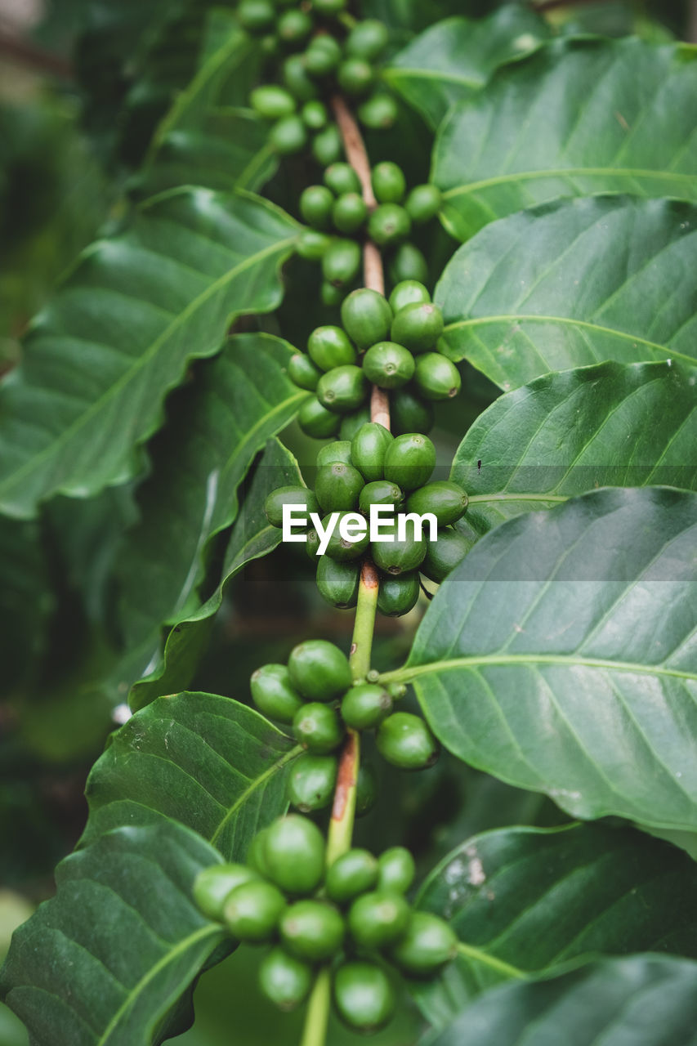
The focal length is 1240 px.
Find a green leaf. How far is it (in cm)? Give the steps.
Pixel: (200, 478)
Edges: (127, 645), (265, 337)
Size in the image = √((265 − 127)² + (645 − 337)²) = 338 px
Real size ≈ 10.6 cm
Depth = focal length × real size / size in the image = 1240 × 10.6 / 338 = 38.9 cm
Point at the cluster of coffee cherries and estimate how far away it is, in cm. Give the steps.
Pixel: (325, 921)
Edges: (206, 869), (436, 973)
Size in the image = √((436 − 206)² + (973 − 869)²) = 252 px
Real size ≈ 5.3 cm
Depth = focal length × real size / size in the image = 1240 × 5.3 / 252 = 26.1 cm
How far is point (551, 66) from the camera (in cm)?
38.3
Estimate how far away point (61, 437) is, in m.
0.42
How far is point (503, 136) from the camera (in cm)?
38.3
